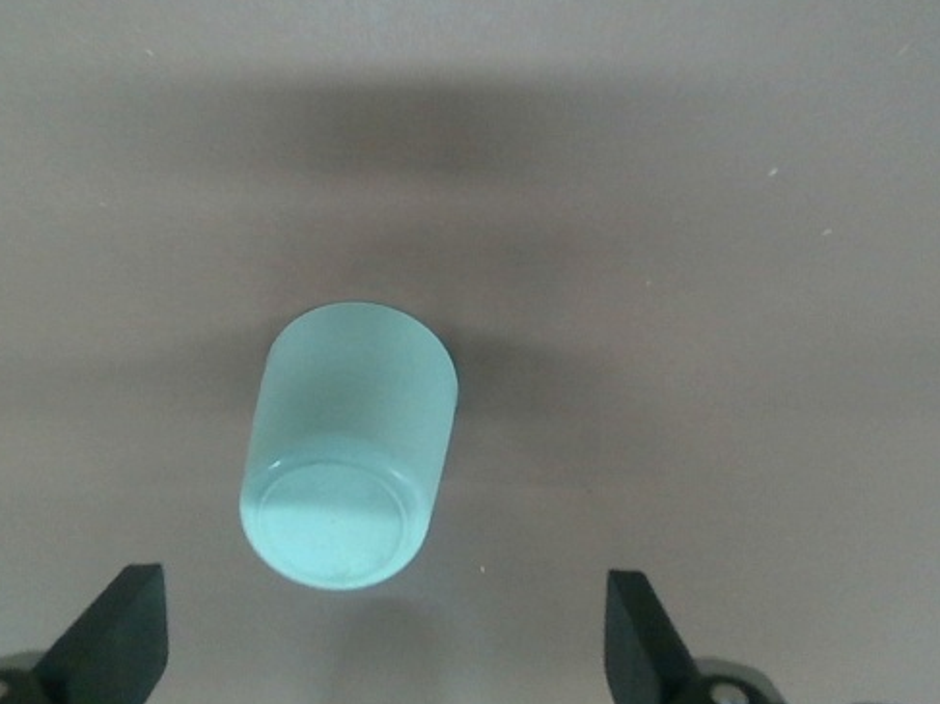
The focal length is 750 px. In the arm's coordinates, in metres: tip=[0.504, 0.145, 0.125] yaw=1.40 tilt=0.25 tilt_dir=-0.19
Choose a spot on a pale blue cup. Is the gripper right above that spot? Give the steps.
Pale blue cup: pixel (354, 413)
Where the gripper would land: (404, 448)
Gap right in the picture ≈ -0.015 m
Gap up in the picture ≈ 0.009 m
Picture right, in the arm's axes = (cos(yaw), sin(yaw)) = (cos(1.40), sin(1.40)) = (0.170, 0.985)
Picture up, in the arm's axes = (-sin(yaw), cos(yaw)) = (-0.985, 0.170)
Move = gap right × picture right + gap up × picture up = -0.015 × (0.170, 0.985) + 0.009 × (-0.985, 0.170) = (-0.011, -0.013) m
Target = tip + move = (0.504, 0.145) + (-0.011, -0.013) = (0.493, 0.132) m
Length of the move = √((-0.011)² + (-0.013)²) = 0.017 m
Lined up (within 0.02 m)? 0.017 < 0.02, so yes
